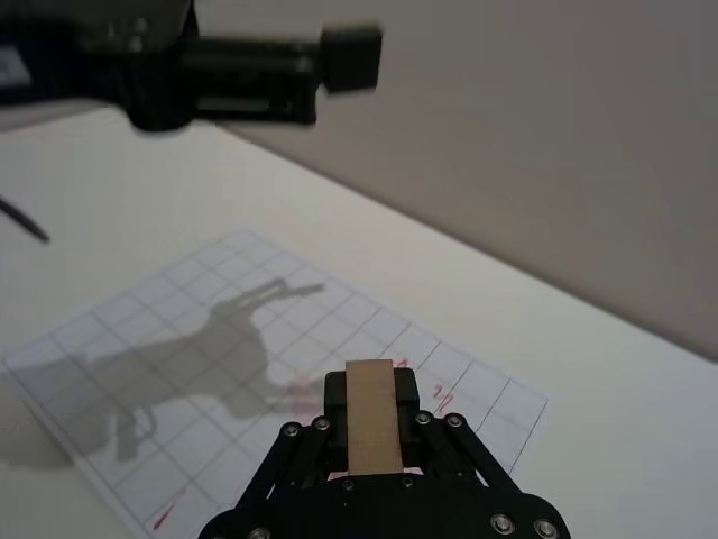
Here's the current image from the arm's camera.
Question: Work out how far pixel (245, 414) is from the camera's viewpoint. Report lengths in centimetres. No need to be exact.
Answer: Its depth is about 28 centimetres.

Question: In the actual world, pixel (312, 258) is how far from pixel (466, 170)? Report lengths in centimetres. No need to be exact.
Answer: Straight line: 15 centimetres.

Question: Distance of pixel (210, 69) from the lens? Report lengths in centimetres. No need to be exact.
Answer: Depth: 13 centimetres.

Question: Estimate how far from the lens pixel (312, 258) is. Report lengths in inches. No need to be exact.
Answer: That's 15 inches.

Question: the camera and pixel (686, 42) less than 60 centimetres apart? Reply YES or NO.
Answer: YES.

